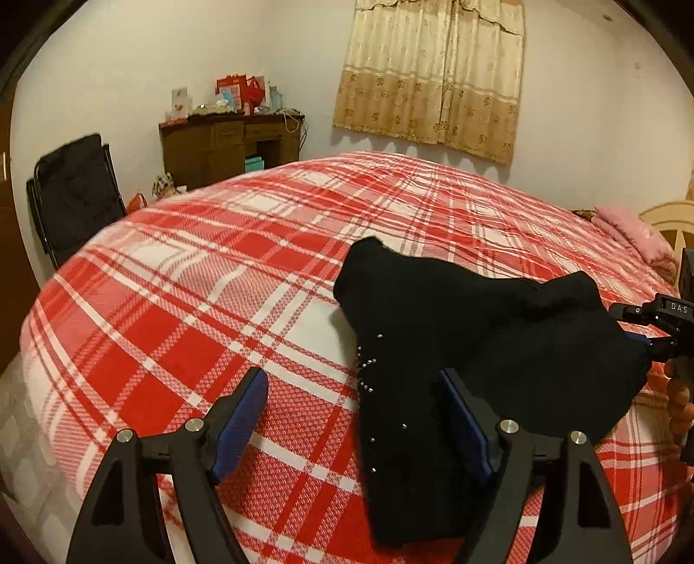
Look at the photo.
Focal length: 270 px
From this vantage point, how far off is the spot at [513, 389]?
In this image, the depth of the spot at [513, 389] is roughly 12.5cm.

What's the distance from my viewpoint to the spot at [453, 471]?
The range from the camera to the spot at [453, 471] is 8.4cm.

So how far away from us is the spot at [231, 322] in this picture?
The spot at [231, 322] is at a depth of 15.6cm.

the spot at [414, 193] further from lens than the spot at [237, 490]
Yes.

between the spot at [501, 294] and the spot at [528, 234] which is further from camera
Ranking the spot at [501, 294] and the spot at [528, 234] by depth, the farther comes out as the spot at [528, 234].

